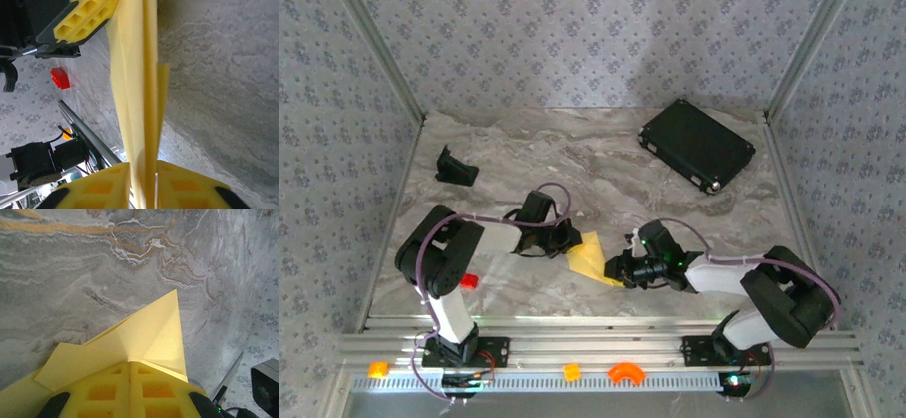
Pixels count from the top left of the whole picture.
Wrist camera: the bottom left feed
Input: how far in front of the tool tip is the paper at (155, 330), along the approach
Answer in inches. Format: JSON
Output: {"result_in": 0.7}
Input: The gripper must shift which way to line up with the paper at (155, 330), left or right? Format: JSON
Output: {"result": "right"}
